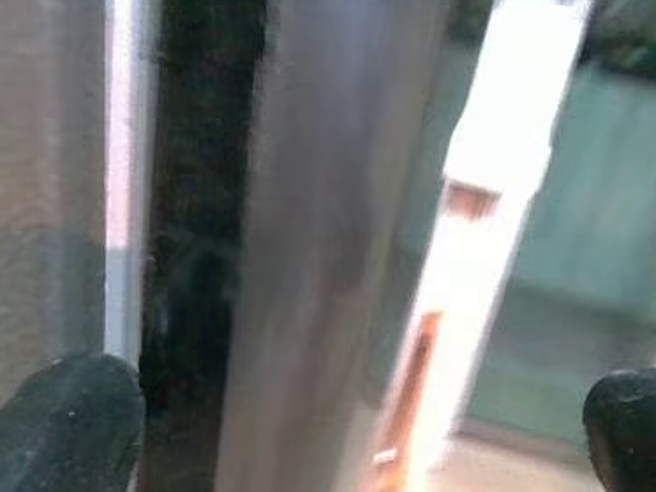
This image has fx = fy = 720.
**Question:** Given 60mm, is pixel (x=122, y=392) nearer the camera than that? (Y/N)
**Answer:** N

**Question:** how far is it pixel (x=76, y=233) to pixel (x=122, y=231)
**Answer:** 10mm

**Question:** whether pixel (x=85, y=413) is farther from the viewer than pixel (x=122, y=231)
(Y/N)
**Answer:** N

